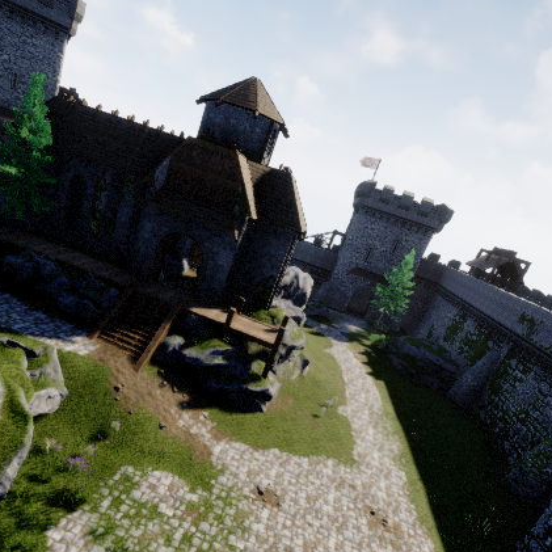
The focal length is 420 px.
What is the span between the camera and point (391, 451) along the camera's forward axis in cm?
2504

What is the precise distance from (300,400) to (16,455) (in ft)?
59.1

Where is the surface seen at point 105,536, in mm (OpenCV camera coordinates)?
(-5440, 8348, 11974)

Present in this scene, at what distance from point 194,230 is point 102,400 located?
1205cm

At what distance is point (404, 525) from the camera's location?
60.9 feet

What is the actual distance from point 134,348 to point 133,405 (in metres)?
3.72

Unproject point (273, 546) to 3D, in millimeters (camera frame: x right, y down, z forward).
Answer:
(-98, 9875, 14373)

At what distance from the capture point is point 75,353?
1852 cm

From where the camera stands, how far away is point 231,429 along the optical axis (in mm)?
20668

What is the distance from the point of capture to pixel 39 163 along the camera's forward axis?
1044 inches

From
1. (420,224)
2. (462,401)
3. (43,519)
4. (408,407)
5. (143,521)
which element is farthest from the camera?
(420,224)

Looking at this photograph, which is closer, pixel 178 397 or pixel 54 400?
pixel 54 400

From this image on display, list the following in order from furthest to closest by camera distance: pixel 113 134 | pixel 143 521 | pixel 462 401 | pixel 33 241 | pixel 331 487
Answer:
pixel 462 401, pixel 113 134, pixel 33 241, pixel 331 487, pixel 143 521

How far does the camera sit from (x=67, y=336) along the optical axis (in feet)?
64.4

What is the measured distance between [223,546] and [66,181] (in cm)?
2607

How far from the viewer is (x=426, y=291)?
6262cm

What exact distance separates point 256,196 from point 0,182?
55.9 ft

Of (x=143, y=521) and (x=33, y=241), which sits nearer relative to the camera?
(x=143, y=521)

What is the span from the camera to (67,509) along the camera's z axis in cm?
1247

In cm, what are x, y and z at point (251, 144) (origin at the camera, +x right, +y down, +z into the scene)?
(-180, -830, 2832)

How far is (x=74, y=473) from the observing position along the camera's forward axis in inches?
548

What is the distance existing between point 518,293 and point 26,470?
49201mm

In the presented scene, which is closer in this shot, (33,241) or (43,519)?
(43,519)
